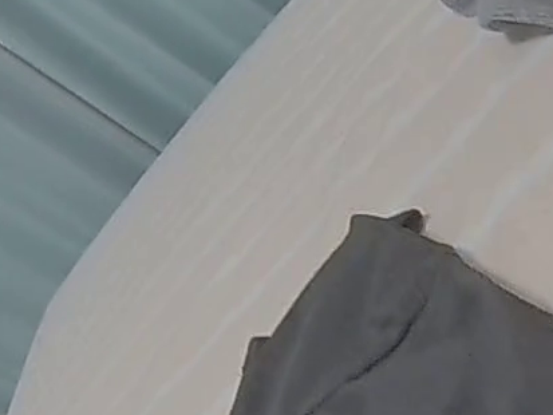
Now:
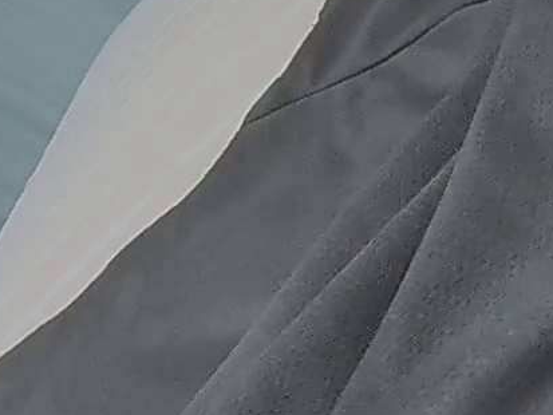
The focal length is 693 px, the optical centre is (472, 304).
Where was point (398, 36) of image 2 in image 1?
[308, 399]
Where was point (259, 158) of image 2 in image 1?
out of view
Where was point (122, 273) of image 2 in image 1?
out of view
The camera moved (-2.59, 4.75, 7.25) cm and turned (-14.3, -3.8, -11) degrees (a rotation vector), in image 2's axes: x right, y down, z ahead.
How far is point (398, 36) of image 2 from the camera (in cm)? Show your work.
Match in image 1: (308, 399)
Lens distortion: too large to triangulate
Estimated depth ≈ 23.1 cm
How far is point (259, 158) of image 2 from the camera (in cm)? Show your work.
Match in image 1: out of view, so can't triangulate
Estimated depth ≈ 25.8 cm
